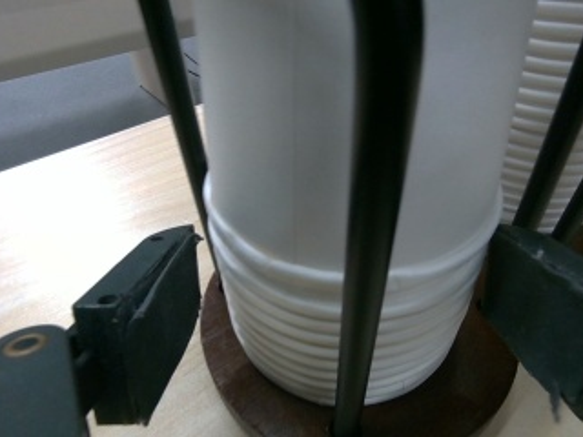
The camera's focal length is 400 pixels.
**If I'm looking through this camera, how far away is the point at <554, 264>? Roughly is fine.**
Looks like 68 mm.

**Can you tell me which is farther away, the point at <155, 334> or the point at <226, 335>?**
The more distant is the point at <226, 335>.

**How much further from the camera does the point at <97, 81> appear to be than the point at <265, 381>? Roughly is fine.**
It's 1631 mm farther away.

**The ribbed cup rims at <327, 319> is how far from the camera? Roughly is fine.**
About 71 mm.

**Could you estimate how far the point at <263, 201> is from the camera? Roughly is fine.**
Approximately 63 mm.

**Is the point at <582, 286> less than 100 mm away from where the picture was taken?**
yes

